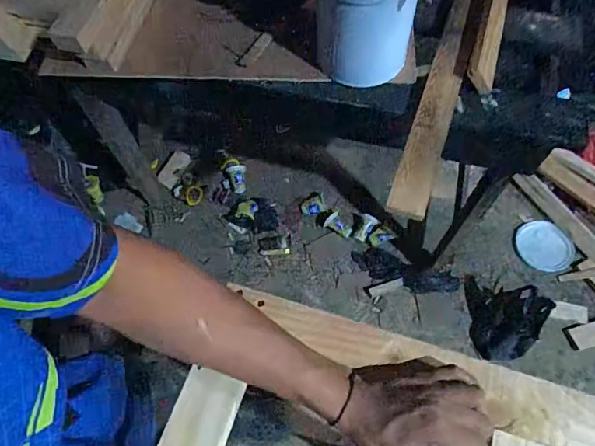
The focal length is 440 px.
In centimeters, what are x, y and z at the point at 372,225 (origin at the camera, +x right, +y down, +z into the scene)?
(26.2, 0.9, 155.6)

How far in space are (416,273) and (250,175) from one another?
722 millimetres

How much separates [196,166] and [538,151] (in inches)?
49.72

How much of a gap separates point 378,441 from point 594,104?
62.63 inches

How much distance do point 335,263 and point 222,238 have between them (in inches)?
17.17

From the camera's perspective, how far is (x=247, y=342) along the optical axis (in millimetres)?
376

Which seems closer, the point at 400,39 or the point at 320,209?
the point at 400,39

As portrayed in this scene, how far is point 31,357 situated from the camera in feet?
0.942

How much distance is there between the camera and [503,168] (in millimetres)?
1600

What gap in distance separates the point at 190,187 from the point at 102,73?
0.803 metres

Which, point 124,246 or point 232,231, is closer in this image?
point 124,246

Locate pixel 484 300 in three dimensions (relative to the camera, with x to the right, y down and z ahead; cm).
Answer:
(59.8, 24.7, 141.2)

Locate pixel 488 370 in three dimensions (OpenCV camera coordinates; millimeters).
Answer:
(193, 149, 447)

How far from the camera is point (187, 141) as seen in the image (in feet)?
5.737

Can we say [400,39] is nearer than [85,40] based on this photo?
Yes

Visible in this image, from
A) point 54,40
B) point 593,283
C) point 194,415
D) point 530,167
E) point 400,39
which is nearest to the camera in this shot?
point 194,415

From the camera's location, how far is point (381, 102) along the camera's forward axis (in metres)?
1.503

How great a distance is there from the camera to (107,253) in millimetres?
318

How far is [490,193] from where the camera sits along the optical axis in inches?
65.39

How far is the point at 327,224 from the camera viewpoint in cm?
160.1

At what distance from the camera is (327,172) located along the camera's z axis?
1.676 meters

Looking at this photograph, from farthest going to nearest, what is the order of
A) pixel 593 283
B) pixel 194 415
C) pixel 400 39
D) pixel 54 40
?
1. pixel 593 283
2. pixel 54 40
3. pixel 400 39
4. pixel 194 415

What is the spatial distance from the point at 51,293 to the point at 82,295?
0.086 ft
